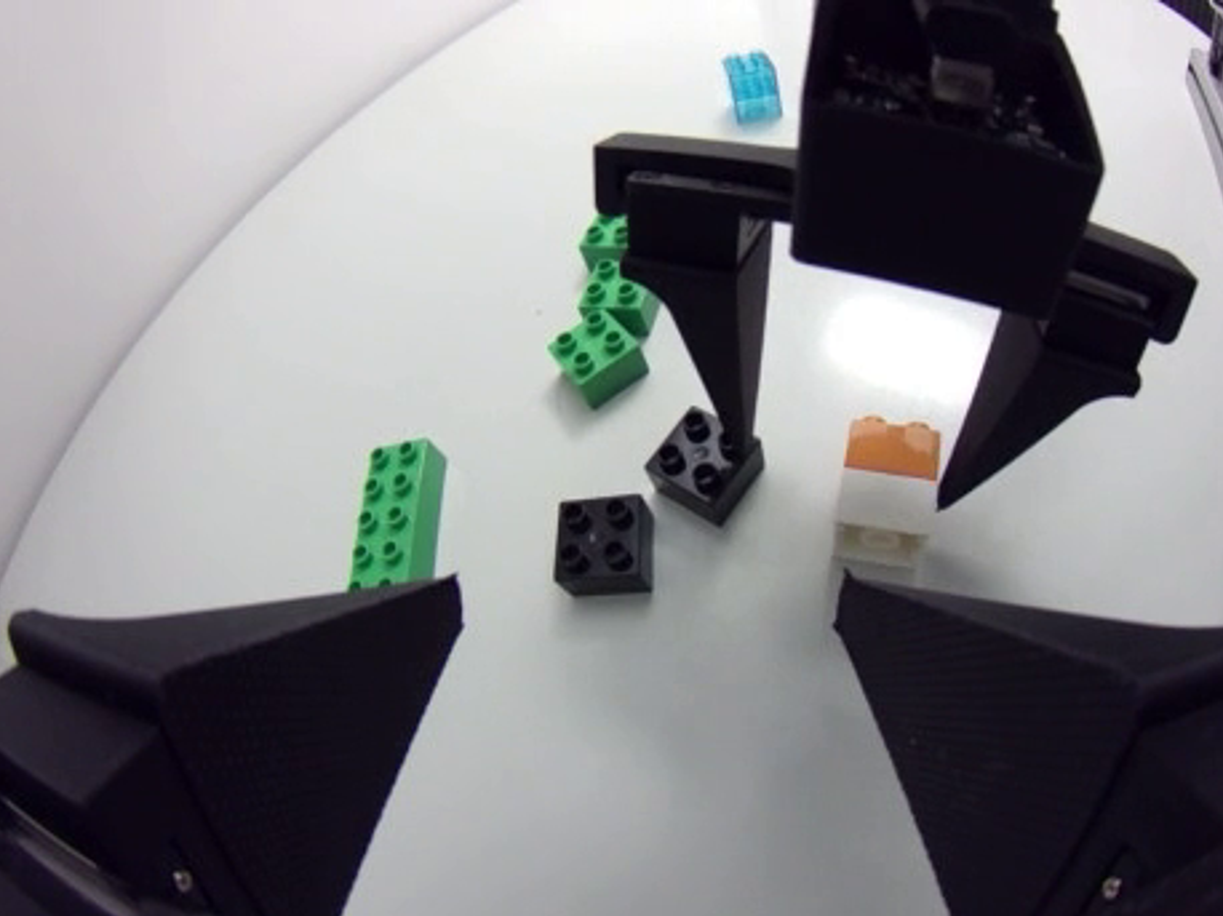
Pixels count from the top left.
Question: Camera's view: is rightward or leftward the way to push the long green brick at (396,508) so it ends up touching the black brick at (607,543)?
Answer: rightward

Question: Would sliding the long green brick at (396,508) a little leftward in the image bring it nearer to the black brick at (607,543)?
Answer: no

